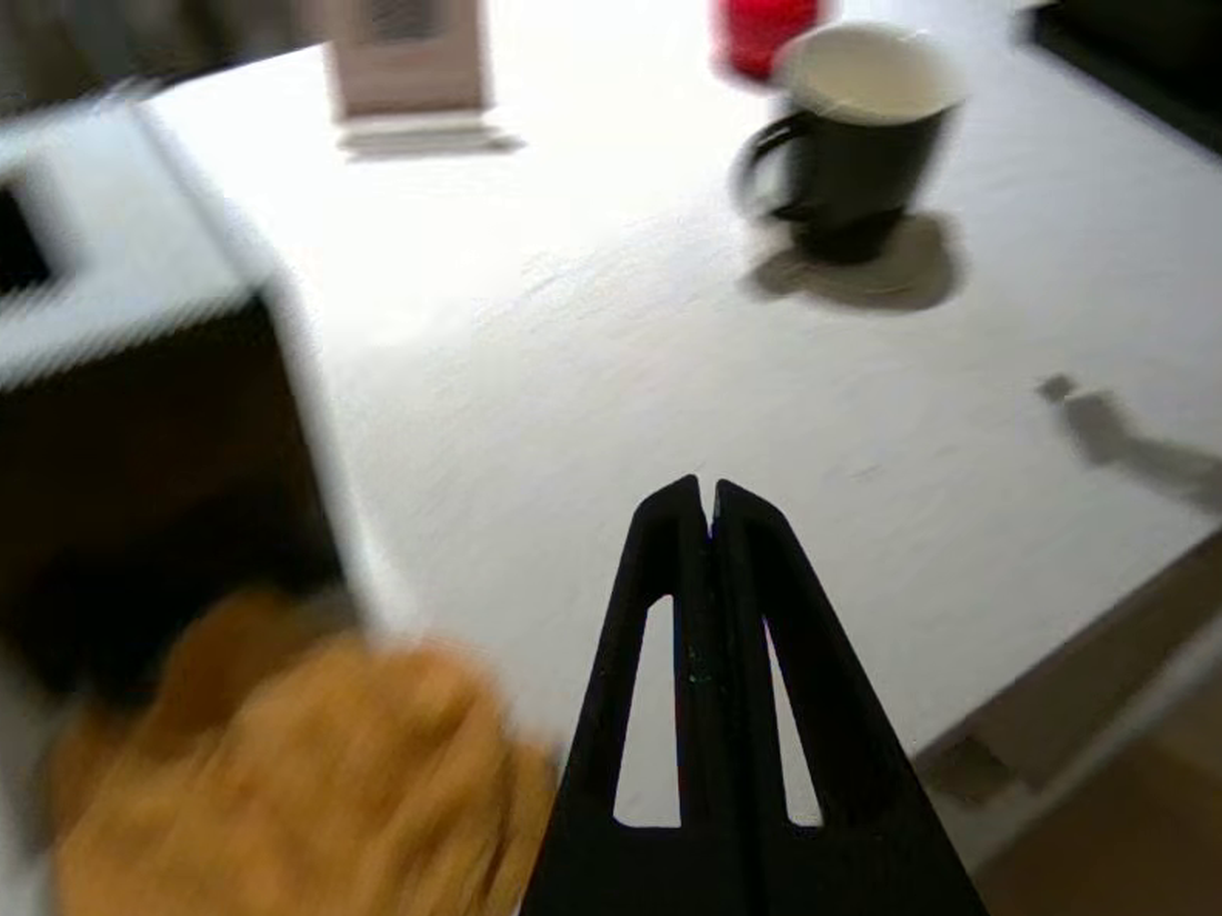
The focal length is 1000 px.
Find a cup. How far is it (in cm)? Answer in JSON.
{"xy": [870, 82], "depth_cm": 53.4}
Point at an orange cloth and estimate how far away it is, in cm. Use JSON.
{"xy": [300, 821], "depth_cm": 34.3}
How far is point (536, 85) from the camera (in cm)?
67.1
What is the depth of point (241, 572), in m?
0.394
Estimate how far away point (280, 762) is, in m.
0.350
